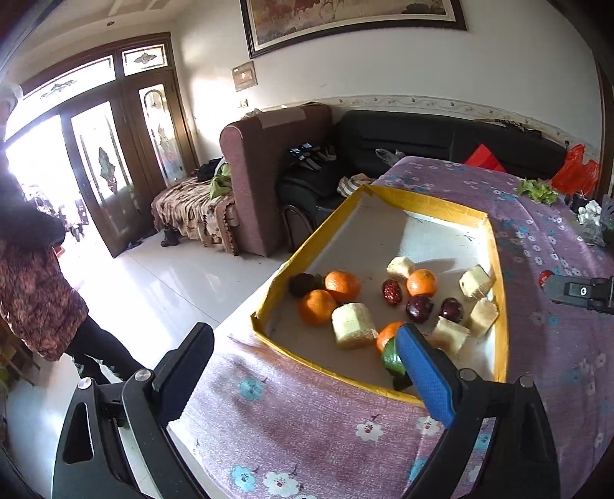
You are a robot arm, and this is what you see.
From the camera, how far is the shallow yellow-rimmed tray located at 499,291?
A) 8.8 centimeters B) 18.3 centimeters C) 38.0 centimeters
B) 18.3 centimeters
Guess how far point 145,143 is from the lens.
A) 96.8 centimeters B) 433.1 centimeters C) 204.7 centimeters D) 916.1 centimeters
C) 204.7 centimeters
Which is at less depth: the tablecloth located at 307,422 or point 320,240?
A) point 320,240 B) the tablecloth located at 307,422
B) the tablecloth located at 307,422
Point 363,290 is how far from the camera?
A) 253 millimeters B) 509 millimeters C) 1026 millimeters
A) 253 millimeters
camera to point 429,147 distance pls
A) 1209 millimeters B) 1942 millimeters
A) 1209 millimeters
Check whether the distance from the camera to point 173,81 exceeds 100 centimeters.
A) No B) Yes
B) Yes
